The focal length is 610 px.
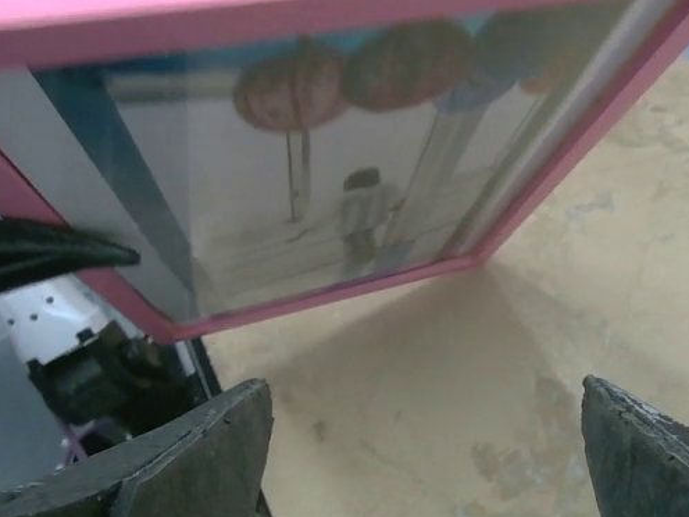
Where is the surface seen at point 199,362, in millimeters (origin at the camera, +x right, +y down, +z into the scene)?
(-155, 113, 681)

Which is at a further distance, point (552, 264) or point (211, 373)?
point (211, 373)

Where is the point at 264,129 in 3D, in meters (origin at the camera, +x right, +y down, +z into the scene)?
(-0.035, -0.058, 0.287)

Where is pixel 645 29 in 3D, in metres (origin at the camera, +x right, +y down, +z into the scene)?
(0.147, -0.113, 0.282)

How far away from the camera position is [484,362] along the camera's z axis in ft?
1.84

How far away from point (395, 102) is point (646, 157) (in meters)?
0.49

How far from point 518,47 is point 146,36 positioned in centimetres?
15.8

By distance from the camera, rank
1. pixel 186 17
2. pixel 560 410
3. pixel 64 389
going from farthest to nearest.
pixel 64 389 → pixel 560 410 → pixel 186 17

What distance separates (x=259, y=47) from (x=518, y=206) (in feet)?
0.99

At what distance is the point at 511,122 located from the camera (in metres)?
0.34

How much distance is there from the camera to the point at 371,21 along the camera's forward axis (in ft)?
0.73

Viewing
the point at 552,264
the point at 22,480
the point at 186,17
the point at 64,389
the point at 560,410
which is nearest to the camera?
the point at 186,17

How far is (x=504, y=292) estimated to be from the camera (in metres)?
0.60

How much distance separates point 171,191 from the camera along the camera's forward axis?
1.039 feet

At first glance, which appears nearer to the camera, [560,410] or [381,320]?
[560,410]

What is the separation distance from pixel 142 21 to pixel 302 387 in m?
0.46

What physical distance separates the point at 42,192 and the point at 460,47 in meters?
0.20

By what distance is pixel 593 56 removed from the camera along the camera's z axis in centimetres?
29.4

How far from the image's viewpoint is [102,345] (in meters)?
0.54

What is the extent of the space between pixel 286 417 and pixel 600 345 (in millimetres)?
310

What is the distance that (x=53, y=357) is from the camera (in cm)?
53.8

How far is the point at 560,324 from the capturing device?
1.828 ft
